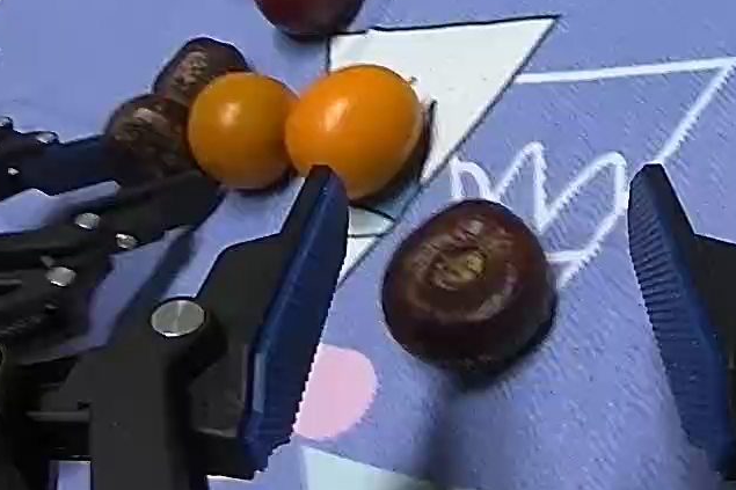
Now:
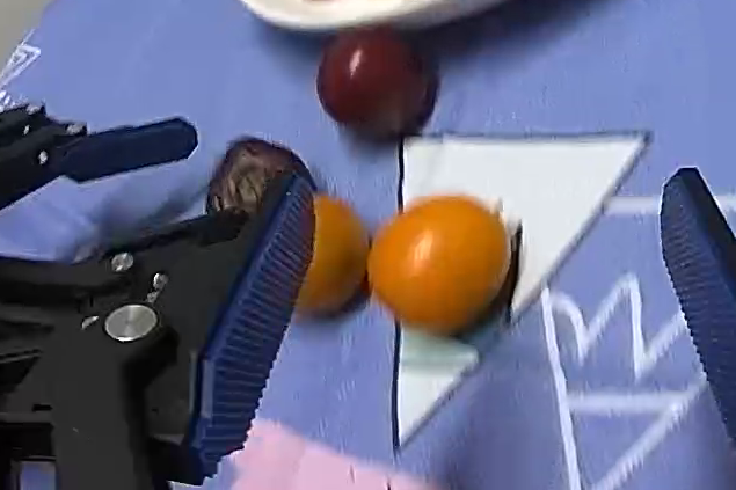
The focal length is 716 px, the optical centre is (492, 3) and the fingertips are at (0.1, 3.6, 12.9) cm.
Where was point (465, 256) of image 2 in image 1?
[377, 123]
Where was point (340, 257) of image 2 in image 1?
[268, 138]
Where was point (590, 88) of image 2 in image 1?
out of view
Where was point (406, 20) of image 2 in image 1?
out of view
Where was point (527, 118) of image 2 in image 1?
[446, 10]
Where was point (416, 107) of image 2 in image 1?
[344, 6]
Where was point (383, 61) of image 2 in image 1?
out of view
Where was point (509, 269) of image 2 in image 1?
[419, 139]
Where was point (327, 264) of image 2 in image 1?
[253, 142]
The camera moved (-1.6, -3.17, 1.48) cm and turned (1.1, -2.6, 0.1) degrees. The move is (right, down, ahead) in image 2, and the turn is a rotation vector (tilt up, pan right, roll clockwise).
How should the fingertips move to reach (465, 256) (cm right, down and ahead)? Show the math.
In image 1: (377, 123)
Lens distortion: too large to triangulate
Depth ≈ 17.8 cm
Right of the camera ≈ -0.7 cm
Down from the camera ≈ 6.6 cm
Offset = (right, down, depth) - fingertips = (-0.7, 6.6, 17.8) - (0.1, 3.6, 12.9) = (-0.8, 3.0, 4.9) cm
Would closing now pinch that exact spot? no
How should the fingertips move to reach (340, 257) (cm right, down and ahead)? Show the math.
In image 1: (268, 138)
Lens distortion: too large to triangulate
Depth ≈ 19.9 cm
Right of the camera ≈ -4.5 cm
Down from the camera ≈ 7.5 cm
Offset = (right, down, depth) - fingertips = (-4.5, 7.5, 19.9) - (0.1, 3.6, 12.9) = (-4.6, 3.9, 7.0) cm
Would closing now pinch that exact spot? no
